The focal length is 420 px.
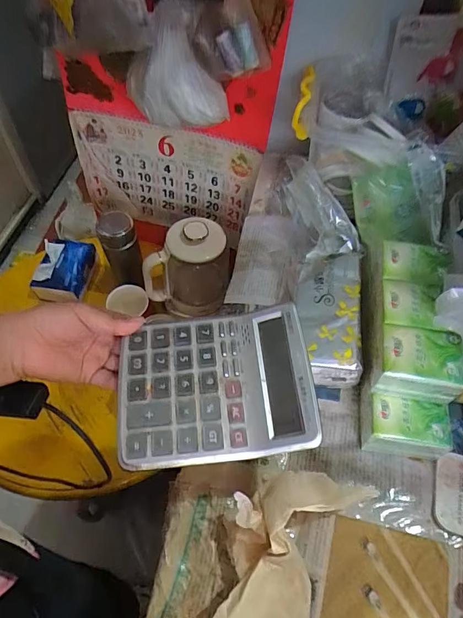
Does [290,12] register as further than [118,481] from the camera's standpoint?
No

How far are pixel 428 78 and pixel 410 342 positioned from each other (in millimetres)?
432

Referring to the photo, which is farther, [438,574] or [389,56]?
[389,56]

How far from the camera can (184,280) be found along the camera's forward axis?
2.788 feet

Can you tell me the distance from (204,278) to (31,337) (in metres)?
0.520

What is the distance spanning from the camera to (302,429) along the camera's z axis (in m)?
0.333

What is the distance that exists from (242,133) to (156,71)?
0.663 ft

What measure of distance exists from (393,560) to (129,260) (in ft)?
2.120

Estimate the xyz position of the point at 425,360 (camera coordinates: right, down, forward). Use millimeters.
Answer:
(176, 47, 379)

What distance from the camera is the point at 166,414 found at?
1.163 feet

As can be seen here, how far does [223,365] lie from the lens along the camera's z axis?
0.379m

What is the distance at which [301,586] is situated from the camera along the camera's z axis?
36.5 cm

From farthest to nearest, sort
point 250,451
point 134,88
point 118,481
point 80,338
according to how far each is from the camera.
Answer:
point 118,481
point 134,88
point 80,338
point 250,451

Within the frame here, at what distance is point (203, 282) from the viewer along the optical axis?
861mm

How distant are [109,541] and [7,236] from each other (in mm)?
1298

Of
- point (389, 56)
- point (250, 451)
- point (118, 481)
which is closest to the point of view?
point (250, 451)

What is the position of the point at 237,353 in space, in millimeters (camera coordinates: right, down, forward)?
(6, 41, 383)

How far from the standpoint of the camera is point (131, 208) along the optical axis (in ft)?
2.962

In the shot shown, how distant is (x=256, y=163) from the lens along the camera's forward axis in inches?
29.93

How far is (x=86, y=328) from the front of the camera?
37.7 cm

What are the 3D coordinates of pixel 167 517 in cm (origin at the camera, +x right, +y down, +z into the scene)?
(-6.6, 21.4, 42.8)

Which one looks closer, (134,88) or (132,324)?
(132,324)

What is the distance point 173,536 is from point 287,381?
20.6 centimetres
